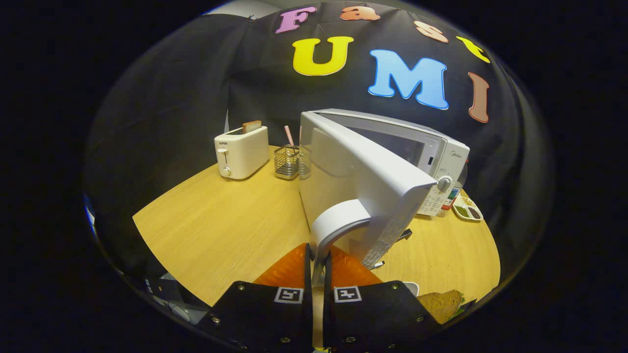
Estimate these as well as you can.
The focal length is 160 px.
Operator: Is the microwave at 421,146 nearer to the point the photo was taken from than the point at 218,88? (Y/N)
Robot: Y
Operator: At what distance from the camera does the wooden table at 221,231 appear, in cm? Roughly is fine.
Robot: 32 cm
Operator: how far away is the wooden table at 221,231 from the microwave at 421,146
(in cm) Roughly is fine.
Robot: 52 cm
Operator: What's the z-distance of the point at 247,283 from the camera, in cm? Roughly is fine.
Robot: 7 cm
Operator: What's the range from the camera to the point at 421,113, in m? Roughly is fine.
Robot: 0.51 m
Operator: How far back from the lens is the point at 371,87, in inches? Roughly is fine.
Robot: 21 in
